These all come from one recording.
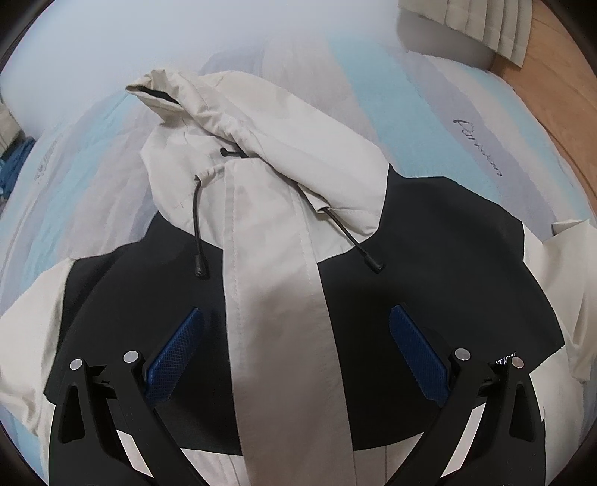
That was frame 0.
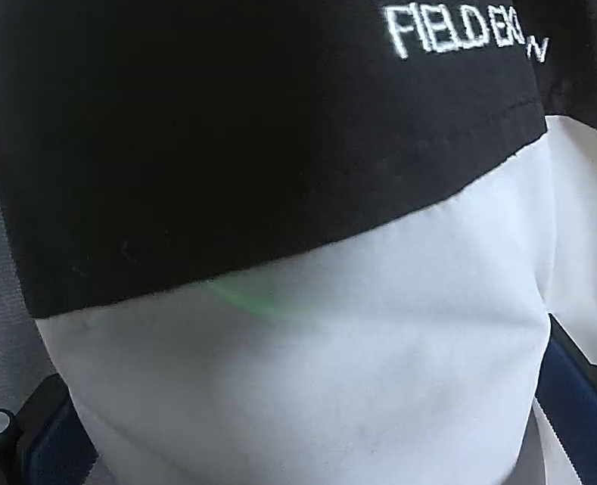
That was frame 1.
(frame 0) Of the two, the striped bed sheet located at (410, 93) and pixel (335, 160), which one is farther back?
The striped bed sheet located at (410, 93)

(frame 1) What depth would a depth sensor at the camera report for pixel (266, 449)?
69 millimetres

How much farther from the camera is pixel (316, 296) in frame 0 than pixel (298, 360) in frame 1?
65 millimetres

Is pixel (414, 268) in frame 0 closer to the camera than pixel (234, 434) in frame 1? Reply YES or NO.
NO

